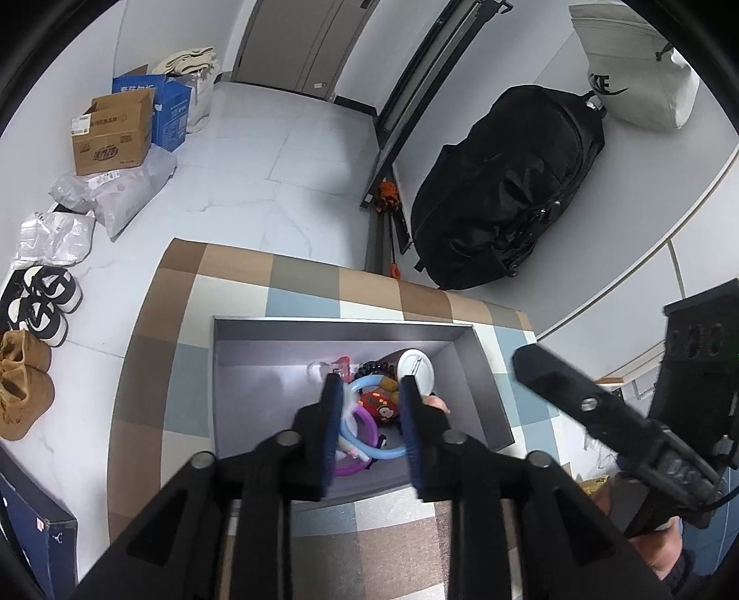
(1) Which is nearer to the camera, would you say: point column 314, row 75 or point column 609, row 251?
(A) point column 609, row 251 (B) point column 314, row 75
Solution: (A) point column 609, row 251
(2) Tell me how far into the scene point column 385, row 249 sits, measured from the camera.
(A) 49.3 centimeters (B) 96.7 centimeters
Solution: (B) 96.7 centimeters
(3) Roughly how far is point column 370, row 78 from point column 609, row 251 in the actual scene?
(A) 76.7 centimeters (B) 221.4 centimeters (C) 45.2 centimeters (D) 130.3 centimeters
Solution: (B) 221.4 centimeters
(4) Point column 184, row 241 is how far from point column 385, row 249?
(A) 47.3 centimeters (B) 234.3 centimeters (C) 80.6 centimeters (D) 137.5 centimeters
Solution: (C) 80.6 centimeters
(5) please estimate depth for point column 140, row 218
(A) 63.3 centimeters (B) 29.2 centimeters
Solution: (A) 63.3 centimeters
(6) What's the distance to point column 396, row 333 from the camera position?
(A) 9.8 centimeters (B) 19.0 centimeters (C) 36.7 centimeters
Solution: (B) 19.0 centimeters
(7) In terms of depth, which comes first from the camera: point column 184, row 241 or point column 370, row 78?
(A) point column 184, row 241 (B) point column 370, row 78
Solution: (A) point column 184, row 241
